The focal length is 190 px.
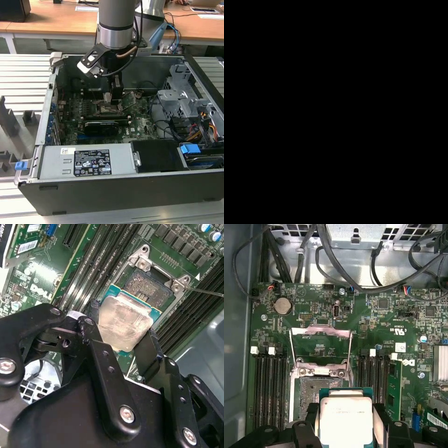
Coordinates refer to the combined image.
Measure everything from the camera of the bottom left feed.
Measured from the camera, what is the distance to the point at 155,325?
230 millimetres

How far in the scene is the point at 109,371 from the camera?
0.08 m

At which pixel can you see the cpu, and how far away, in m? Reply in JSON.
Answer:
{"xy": [123, 324], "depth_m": 0.144}

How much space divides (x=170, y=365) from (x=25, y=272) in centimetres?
17.2

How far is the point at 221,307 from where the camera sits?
218mm

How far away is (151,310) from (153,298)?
73 mm

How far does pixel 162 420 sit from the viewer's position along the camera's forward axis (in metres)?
0.08

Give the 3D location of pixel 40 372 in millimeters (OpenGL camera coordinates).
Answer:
(-113, -57, -290)

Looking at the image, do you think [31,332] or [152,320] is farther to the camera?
[152,320]

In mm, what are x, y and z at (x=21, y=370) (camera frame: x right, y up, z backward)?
(-31, -12, -62)

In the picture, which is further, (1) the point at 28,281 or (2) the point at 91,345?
(1) the point at 28,281

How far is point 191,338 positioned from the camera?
0.792 feet

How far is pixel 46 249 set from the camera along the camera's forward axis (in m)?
0.18

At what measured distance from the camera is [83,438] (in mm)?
55

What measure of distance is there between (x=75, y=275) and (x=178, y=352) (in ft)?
0.54

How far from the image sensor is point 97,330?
0.11 m

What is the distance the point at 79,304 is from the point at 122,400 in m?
0.16

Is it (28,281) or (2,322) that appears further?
(28,281)
